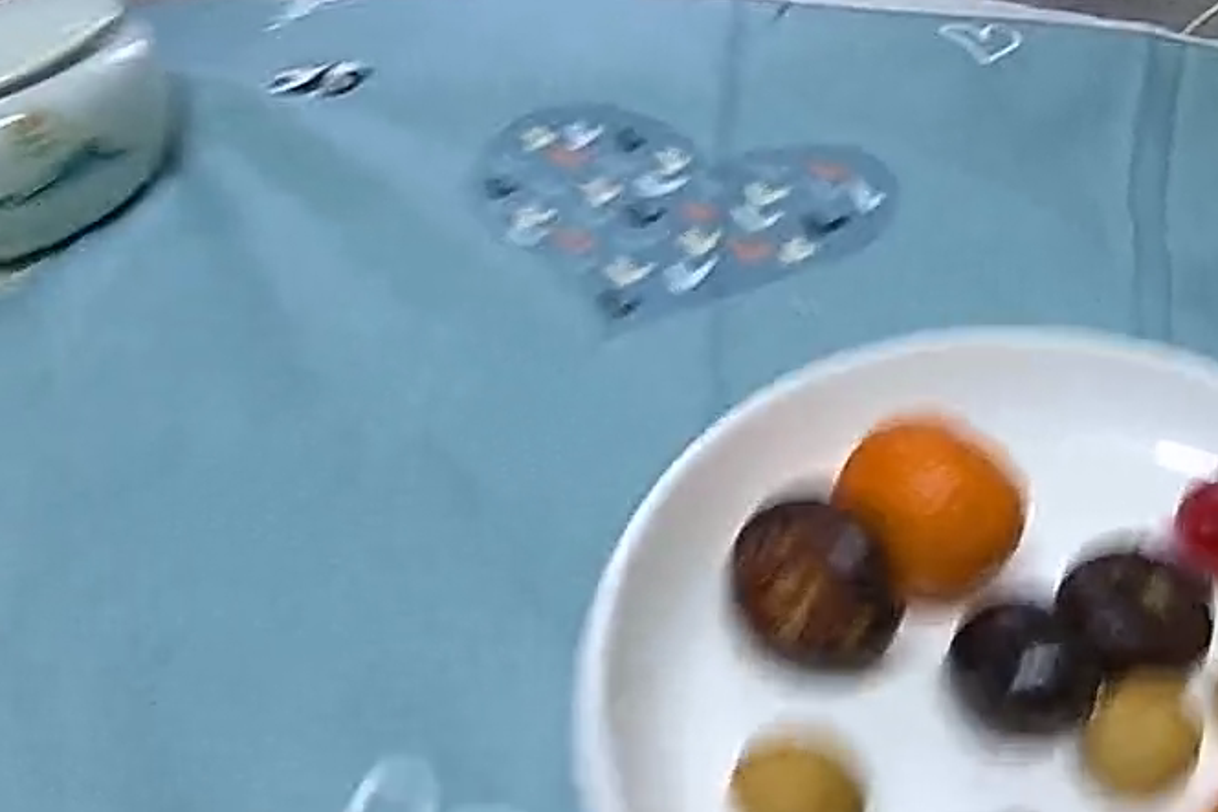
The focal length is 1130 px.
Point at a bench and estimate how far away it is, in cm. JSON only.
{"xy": [134, 539], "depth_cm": 28.2}
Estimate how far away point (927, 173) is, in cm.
44.6
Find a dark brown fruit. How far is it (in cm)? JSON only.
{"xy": [813, 587], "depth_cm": 25.0}
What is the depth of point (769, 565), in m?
0.253
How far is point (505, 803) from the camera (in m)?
0.243
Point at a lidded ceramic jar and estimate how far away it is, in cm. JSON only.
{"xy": [21, 143], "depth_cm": 34.0}
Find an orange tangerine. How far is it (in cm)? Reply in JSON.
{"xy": [932, 506], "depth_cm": 26.2}
